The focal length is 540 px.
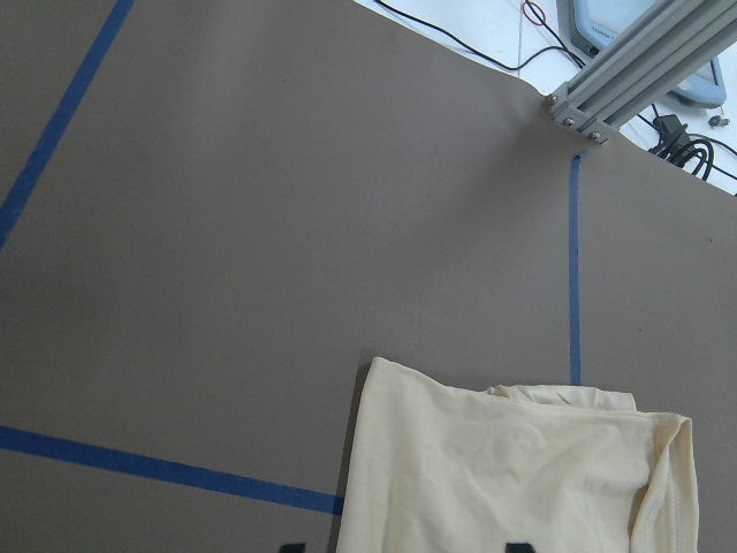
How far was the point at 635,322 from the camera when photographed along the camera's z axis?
1.532 ft

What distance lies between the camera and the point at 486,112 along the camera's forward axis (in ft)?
1.594

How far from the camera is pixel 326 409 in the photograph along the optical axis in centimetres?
32.7

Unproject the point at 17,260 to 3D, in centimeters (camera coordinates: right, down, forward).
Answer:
(-18.9, -1.0, 28.7)

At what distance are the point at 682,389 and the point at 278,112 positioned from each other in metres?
0.406

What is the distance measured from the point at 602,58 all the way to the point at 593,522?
0.374 metres

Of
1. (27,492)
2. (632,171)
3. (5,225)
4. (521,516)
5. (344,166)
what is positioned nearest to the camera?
(27,492)

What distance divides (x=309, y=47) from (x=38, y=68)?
0.631 feet

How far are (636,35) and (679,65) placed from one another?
0.045 m

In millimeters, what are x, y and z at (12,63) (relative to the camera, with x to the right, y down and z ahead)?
(-217, -131, 324)

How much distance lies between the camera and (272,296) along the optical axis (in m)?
0.339

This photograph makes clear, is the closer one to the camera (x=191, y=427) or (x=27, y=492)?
(x=27, y=492)

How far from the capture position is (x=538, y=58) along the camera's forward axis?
28.72 inches

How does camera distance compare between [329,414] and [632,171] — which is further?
[632,171]

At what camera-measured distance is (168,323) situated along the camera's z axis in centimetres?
30.8

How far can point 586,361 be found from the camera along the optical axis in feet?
1.404

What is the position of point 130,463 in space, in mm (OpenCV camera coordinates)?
(-122, 94, 274)

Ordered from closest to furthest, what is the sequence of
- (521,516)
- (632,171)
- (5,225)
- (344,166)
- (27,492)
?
1. (27,492)
2. (5,225)
3. (521,516)
4. (344,166)
5. (632,171)

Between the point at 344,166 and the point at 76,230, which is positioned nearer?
the point at 76,230

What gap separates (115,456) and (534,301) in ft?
1.026

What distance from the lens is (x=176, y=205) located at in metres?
0.335

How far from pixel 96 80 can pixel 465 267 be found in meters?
0.285

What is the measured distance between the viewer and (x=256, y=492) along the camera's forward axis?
0.294 meters
